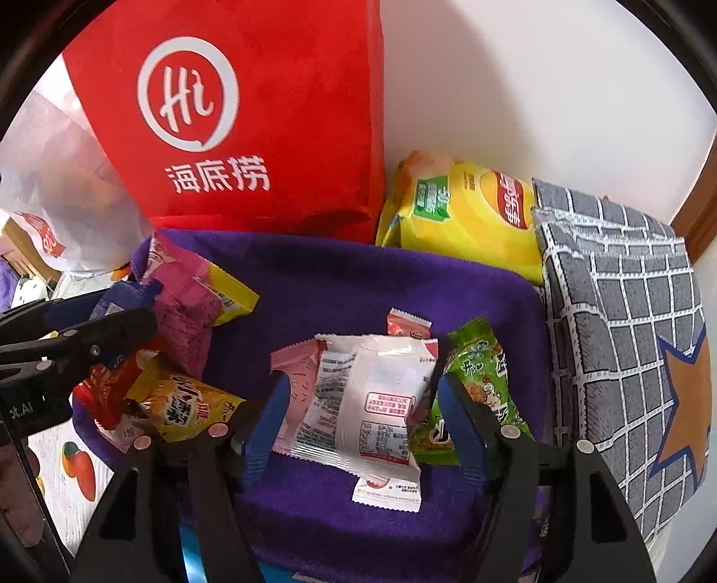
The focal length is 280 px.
In this image, the surface at (577, 200) is behind the surface at (484, 433) by roughly 10.7 centimeters.
In this image, the surface at (408, 76) is behind the surface at (153, 156) by roughly 3.9 centimeters.
In this image, the surface at (257, 367) is behind the surface at (359, 506) by roughly 4.7 centimeters.
